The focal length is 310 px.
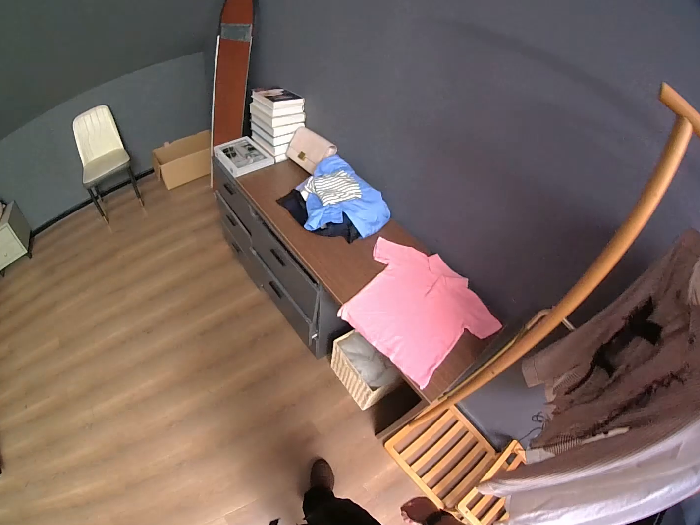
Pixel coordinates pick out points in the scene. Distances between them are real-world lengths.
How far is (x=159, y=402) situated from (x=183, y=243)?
3.526 ft

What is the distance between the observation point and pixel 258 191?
1218mm

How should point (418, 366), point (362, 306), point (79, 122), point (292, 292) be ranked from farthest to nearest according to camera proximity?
point (79, 122) > point (292, 292) > point (362, 306) > point (418, 366)

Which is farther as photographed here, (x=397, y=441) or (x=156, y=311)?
(x=156, y=311)

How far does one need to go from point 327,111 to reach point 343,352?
1023 millimetres

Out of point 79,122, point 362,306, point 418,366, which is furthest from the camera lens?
point 79,122

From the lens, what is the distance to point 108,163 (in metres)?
1.58

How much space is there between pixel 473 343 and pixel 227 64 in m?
1.84

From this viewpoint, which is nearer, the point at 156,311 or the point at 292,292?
the point at 292,292

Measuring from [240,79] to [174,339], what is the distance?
1.44 metres

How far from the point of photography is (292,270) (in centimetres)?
110.8

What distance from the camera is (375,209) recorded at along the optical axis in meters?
1.08

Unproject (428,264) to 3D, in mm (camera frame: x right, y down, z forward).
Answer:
(273, 7, 1026)

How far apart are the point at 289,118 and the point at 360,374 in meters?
1.15

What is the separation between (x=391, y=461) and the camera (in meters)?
1.15

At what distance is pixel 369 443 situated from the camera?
1191mm

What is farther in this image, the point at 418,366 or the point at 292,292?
the point at 292,292

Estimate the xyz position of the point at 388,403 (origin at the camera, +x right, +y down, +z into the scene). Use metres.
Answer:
(0.197, 0.674, 1.350)

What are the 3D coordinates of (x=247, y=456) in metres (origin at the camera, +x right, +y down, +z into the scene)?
(-0.423, 0.863, 1.084)

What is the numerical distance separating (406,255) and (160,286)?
4.677 feet

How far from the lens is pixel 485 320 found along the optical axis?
867mm

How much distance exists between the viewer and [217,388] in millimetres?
1259

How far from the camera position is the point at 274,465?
3.575 ft
